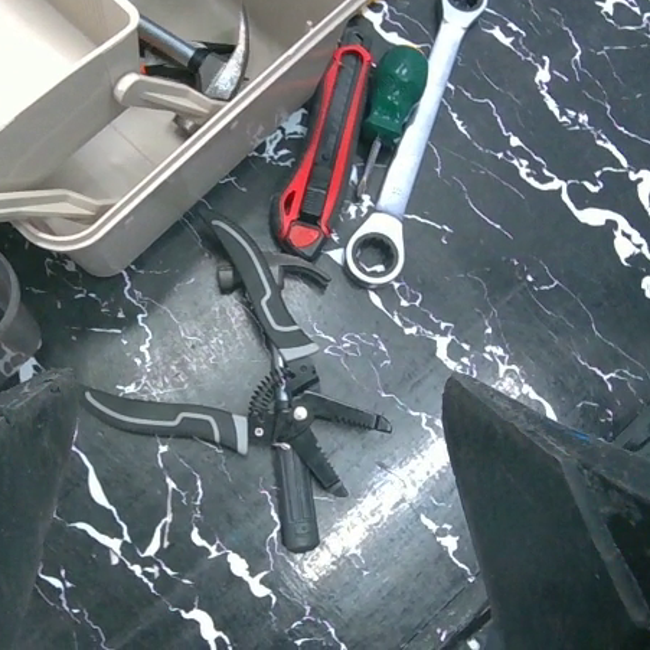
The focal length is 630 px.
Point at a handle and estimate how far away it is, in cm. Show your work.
Pixel: (288, 339)
Opposite edges: (214, 211), (301, 358)
Apparent size = sqrt((301 - 214)^2 + (358 - 211)^2) = 171 px
Actual size ≈ 9.5 cm
Distance = focal length * actual size / apparent size = 630 * 9.5 / 171 = 35.0 cm
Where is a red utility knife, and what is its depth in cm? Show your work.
Pixel: (310, 199)
Opposite edges: (307, 137), (353, 154)
Apparent size = sqrt((353 - 307)^2 + (154 - 137)^2) = 49 px
Actual size ≈ 3.0 cm
Distance = focal length * actual size / apparent size = 630 * 3.0 / 49 = 38.6 cm
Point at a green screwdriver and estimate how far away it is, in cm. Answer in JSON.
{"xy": [398, 77], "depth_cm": 37.7}
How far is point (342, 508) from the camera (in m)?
0.35
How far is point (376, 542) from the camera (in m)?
0.34
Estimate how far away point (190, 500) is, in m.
0.34
